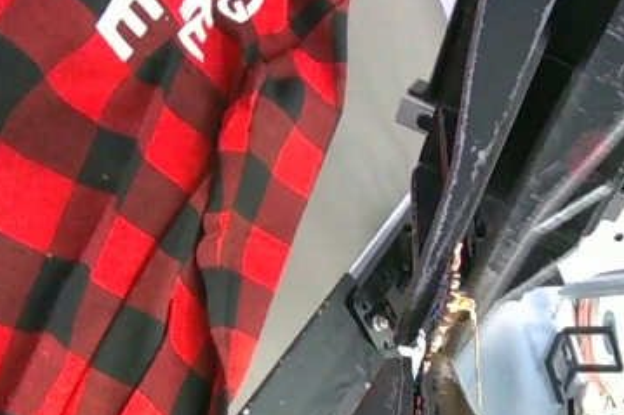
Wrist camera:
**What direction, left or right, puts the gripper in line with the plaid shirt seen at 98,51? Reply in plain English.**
Left, that's it.

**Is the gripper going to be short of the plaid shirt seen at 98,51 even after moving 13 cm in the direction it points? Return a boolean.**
True

